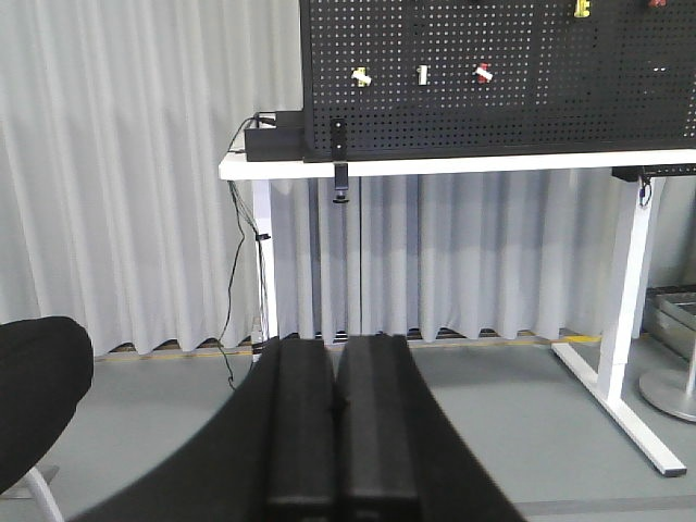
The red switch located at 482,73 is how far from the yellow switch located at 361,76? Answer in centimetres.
24.9 cm

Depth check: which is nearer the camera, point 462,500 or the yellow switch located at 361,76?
point 462,500

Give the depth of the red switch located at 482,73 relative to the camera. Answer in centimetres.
111.1 cm

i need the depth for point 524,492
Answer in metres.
1.384 m

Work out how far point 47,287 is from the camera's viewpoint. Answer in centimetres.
194.6 cm

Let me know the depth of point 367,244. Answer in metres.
1.940 m

